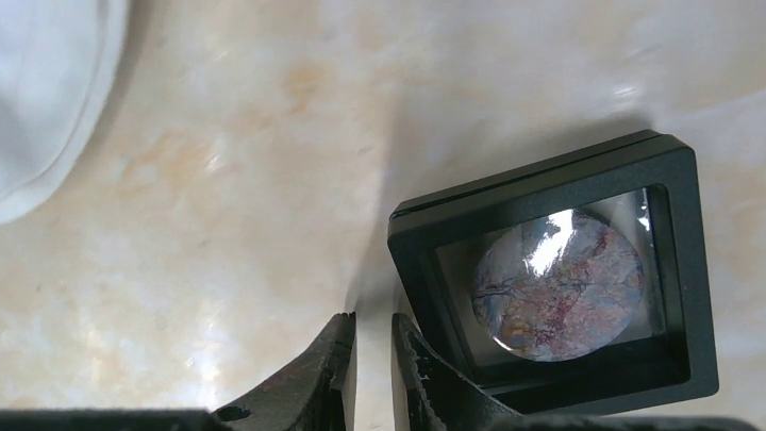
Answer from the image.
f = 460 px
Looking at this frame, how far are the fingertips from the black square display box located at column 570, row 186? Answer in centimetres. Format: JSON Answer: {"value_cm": 7.4}
